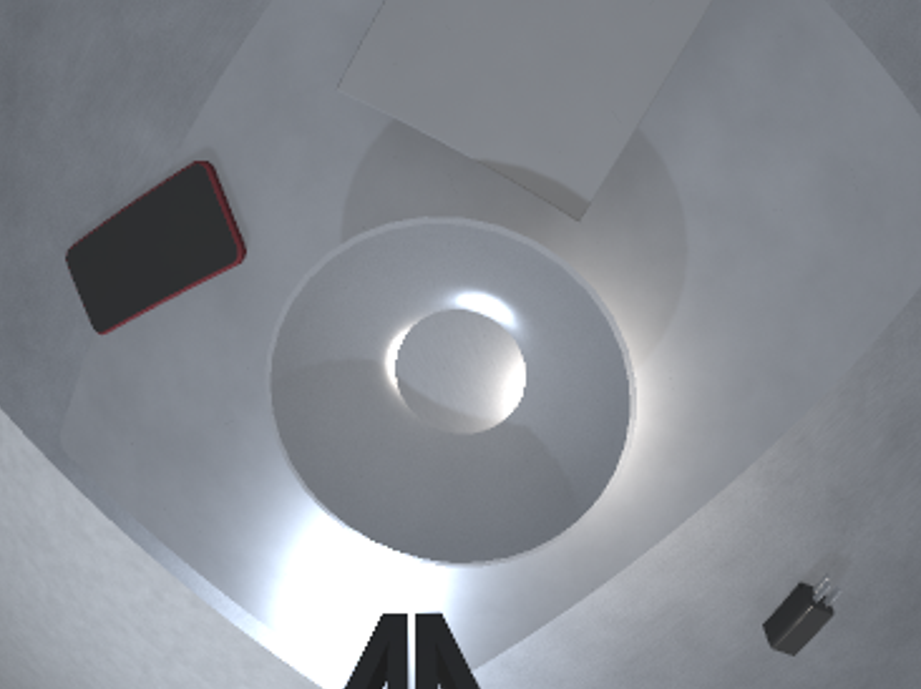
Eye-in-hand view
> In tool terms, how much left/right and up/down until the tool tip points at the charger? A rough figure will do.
27 cm to the right and 16 cm down.
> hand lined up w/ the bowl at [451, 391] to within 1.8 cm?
No.
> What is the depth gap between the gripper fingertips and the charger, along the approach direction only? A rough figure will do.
16 cm.
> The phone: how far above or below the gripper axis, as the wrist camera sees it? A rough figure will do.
6 cm up.
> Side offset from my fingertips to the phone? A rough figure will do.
16 cm to the left.
